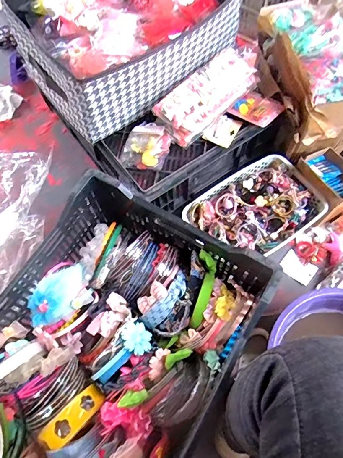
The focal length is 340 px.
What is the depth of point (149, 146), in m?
0.676
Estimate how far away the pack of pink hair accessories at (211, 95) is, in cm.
71.0
